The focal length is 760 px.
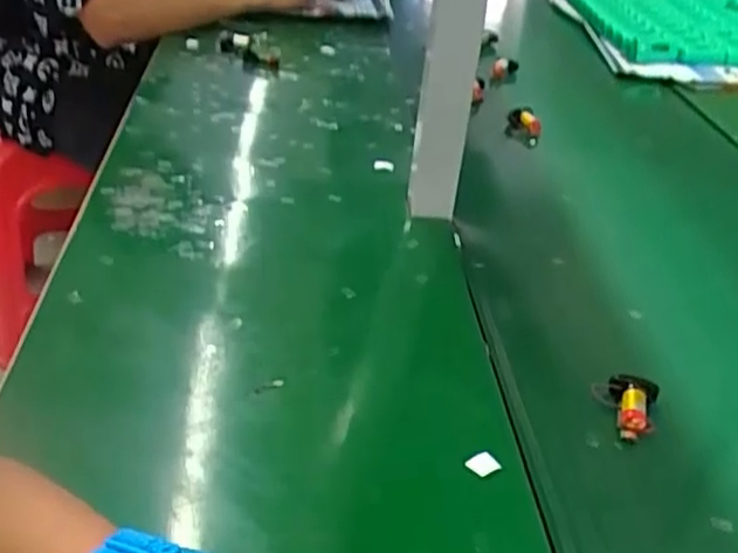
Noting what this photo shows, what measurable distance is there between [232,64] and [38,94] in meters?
0.370

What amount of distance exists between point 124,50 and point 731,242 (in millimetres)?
889

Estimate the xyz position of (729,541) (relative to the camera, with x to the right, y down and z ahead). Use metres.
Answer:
(0.220, 0.163, 0.478)

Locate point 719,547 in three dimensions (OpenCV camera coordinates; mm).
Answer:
(212, 164, 472)

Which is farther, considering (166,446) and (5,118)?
(5,118)

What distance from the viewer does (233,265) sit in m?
0.662

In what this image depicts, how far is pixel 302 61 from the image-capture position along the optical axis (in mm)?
1025

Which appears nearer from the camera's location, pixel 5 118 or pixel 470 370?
pixel 470 370

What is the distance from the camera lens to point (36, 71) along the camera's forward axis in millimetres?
1191

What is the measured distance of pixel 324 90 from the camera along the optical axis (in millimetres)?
957

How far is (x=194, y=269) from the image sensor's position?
61.7 centimetres

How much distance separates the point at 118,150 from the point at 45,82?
1.479 feet

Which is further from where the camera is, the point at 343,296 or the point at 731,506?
the point at 343,296

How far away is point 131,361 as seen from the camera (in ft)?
1.720

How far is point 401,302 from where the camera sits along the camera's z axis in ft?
2.122

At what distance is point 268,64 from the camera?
3.301 feet

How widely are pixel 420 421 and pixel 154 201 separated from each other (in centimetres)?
32.5

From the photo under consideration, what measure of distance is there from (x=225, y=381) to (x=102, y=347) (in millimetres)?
101

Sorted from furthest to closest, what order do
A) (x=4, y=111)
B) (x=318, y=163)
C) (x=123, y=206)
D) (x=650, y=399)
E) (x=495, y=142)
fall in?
(x=4, y=111) → (x=495, y=142) → (x=318, y=163) → (x=123, y=206) → (x=650, y=399)

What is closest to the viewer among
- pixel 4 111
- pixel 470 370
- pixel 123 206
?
pixel 470 370

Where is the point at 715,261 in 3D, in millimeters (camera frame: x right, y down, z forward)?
(418, -18, 953)

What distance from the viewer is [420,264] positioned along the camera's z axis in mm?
663

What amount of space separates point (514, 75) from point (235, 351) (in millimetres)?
781
